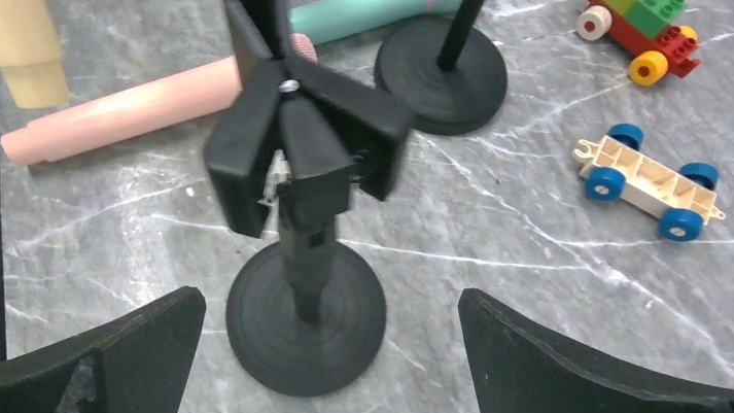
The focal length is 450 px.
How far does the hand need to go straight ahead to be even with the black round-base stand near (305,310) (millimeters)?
About 68 mm
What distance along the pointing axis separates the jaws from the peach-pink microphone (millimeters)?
About 201 mm
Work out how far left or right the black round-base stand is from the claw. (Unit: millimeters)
19 mm to the left
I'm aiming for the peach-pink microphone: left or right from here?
Left
